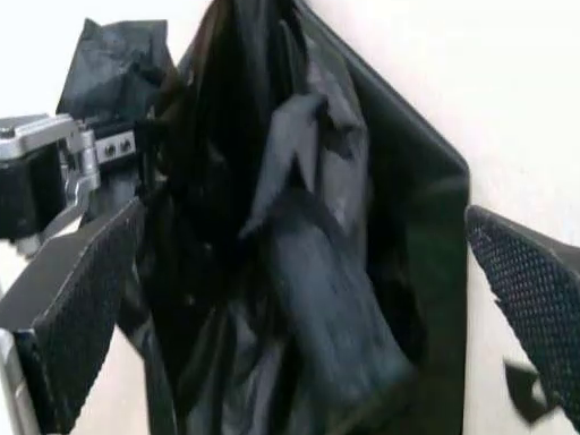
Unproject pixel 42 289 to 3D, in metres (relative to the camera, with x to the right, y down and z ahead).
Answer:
(-0.054, 0.012, 0.075)

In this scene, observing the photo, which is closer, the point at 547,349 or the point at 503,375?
the point at 547,349

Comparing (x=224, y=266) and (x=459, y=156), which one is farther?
(x=224, y=266)

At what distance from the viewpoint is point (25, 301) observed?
72 mm

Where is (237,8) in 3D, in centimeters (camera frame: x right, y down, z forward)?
(-4.2, -12.4, 28.4)

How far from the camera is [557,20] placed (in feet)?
0.84

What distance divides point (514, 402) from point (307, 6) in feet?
1.04

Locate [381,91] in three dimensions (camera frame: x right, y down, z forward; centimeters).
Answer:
(6.7, -7.1, 27.7)

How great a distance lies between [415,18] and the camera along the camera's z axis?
28.3 centimetres

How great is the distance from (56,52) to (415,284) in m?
0.43

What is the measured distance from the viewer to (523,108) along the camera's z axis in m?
0.28

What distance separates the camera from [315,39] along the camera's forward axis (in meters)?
0.27

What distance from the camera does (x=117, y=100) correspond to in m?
0.23

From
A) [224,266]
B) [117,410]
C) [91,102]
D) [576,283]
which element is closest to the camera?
[576,283]

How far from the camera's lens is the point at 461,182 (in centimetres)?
28.0

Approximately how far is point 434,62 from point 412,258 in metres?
0.12

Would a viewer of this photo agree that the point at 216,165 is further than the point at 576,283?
Yes

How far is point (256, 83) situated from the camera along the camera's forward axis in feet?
0.96

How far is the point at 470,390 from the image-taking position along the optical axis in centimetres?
35.8

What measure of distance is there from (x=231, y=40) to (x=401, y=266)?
0.637 ft

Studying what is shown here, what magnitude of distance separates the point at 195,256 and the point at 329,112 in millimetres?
162

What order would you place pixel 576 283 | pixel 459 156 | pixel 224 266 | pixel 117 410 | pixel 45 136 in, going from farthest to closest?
pixel 117 410 > pixel 224 266 > pixel 459 156 > pixel 45 136 > pixel 576 283

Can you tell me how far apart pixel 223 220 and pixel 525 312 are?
0.26 m
